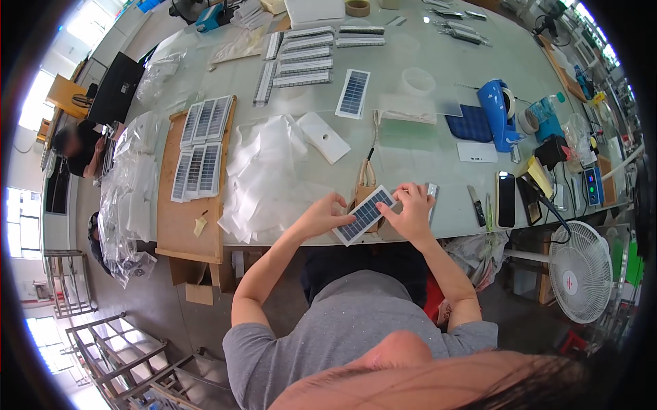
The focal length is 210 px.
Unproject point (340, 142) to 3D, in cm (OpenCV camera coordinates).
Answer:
(2.6, -15.5, 48.8)

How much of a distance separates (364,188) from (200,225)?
447 mm

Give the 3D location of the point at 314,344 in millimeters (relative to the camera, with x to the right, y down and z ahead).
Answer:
(-21, 182, 236)

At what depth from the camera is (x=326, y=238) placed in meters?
0.500

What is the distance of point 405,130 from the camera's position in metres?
0.497

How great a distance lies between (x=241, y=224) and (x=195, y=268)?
2.988 ft

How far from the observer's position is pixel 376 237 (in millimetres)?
485

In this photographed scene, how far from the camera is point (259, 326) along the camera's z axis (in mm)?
283

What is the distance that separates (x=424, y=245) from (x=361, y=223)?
142 millimetres

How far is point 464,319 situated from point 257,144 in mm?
616

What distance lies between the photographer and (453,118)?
0.495 metres

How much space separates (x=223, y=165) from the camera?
513mm

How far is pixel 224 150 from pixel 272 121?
16.1 cm

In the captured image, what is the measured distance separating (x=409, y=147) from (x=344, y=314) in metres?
0.419

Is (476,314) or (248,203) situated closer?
(476,314)

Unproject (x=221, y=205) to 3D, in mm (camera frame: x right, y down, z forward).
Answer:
(-287, -5, 506)

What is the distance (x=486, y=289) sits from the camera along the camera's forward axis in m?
1.167

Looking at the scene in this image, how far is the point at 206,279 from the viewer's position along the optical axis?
107.5 centimetres

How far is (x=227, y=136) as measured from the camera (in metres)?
0.522

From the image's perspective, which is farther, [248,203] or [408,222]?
[248,203]
